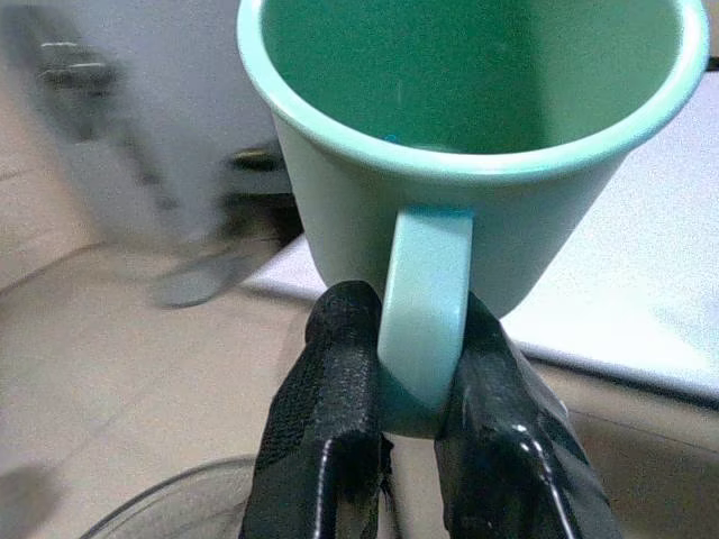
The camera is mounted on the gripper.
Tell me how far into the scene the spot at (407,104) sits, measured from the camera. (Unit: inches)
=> 5.4 in, roughly.
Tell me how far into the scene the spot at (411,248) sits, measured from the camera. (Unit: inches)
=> 2.6 in, roughly.
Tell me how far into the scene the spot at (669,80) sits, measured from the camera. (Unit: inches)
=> 2.8 in, roughly.
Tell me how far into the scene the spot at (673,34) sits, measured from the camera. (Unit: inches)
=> 3.0 in, roughly.
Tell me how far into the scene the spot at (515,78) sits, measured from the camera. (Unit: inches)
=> 4.7 in, roughly.
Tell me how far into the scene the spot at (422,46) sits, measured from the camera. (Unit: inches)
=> 4.9 in, roughly.
